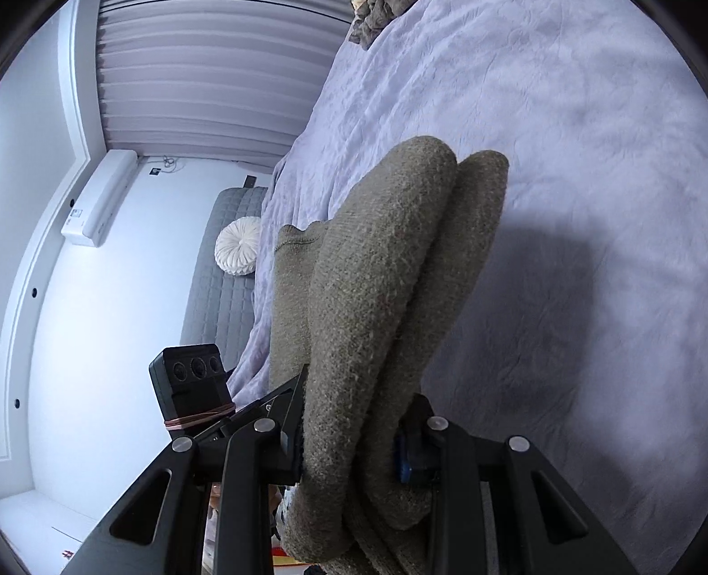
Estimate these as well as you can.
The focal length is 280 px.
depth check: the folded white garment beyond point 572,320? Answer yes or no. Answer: Not in frame.
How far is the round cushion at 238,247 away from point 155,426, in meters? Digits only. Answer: 1.152
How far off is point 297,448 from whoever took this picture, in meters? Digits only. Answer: 0.070
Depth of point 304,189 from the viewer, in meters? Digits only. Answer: 1.049
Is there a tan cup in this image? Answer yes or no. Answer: No.
